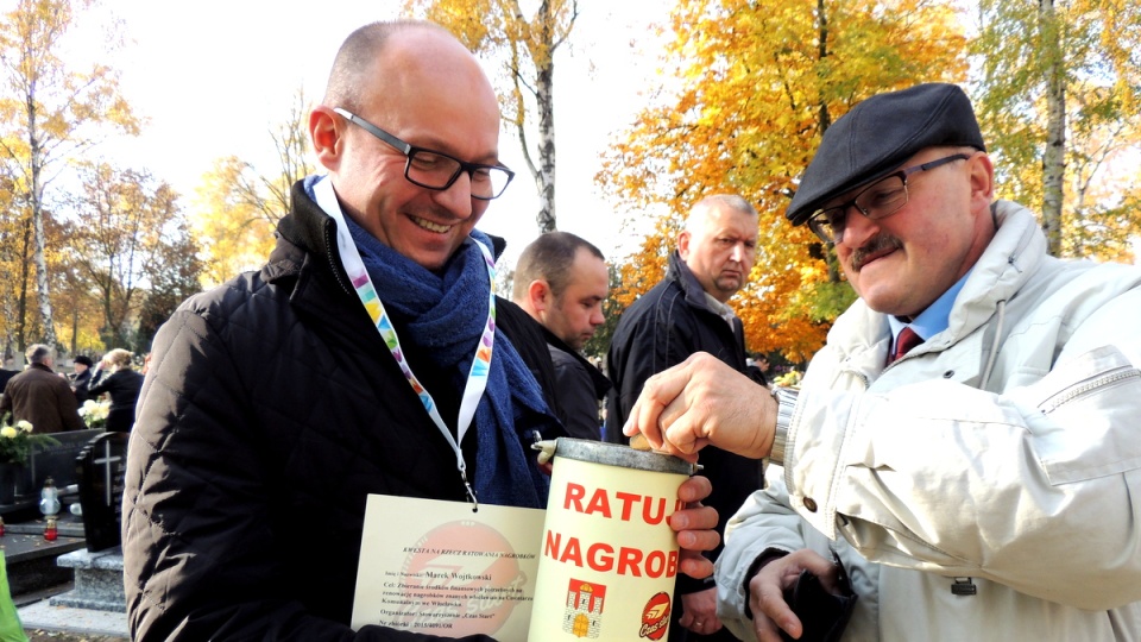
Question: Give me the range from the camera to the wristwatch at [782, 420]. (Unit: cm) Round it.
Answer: 93cm

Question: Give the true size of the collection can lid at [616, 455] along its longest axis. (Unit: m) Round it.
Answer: 0.15m

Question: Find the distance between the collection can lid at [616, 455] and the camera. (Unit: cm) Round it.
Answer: 84cm

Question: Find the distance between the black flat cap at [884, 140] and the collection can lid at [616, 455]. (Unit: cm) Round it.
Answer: 56cm

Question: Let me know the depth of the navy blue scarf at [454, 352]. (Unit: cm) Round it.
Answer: 109cm

